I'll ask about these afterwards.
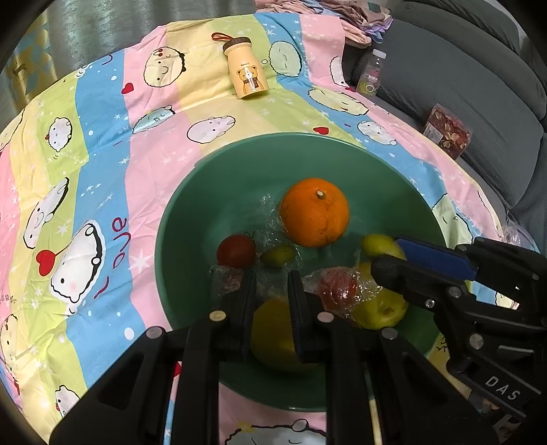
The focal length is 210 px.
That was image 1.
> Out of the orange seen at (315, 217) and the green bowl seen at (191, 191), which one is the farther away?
orange
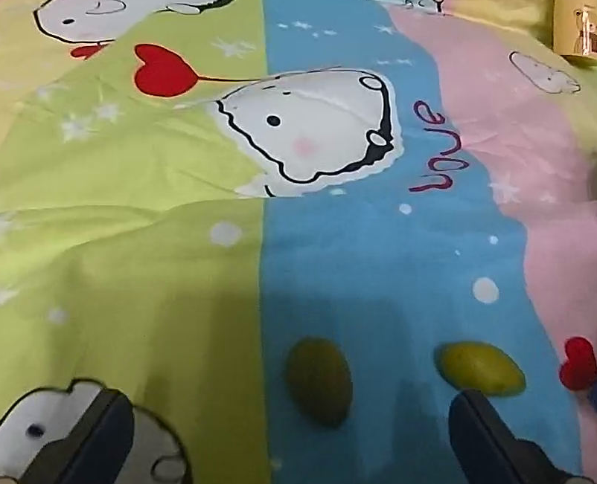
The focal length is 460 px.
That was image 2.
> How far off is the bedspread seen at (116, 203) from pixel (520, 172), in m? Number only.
0.221
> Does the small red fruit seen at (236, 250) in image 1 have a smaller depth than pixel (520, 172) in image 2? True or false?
True.
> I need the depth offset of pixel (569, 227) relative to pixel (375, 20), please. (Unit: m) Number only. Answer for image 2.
-0.167
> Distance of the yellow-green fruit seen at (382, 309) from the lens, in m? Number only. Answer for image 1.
0.126
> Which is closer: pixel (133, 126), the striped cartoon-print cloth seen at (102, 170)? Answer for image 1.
striped cartoon-print cloth seen at (102, 170)
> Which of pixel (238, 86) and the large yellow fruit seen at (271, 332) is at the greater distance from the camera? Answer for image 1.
pixel (238, 86)
